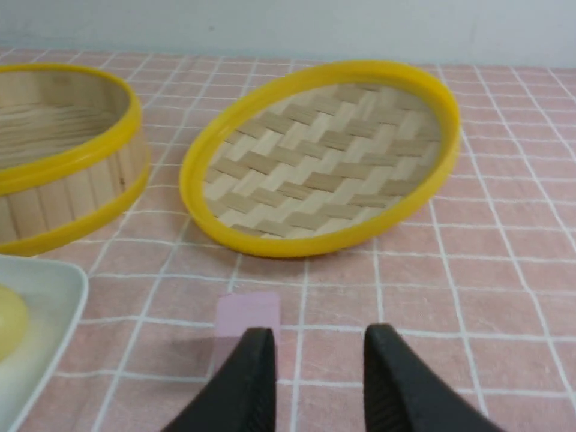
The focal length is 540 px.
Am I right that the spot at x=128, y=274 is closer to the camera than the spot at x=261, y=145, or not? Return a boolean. True
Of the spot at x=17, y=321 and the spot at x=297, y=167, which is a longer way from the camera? The spot at x=297, y=167
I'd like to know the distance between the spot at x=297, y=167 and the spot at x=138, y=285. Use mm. Roughly 164 millimeters
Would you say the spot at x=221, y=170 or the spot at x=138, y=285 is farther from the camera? The spot at x=221, y=170
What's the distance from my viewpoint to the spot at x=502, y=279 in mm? Roughly 356 millimeters
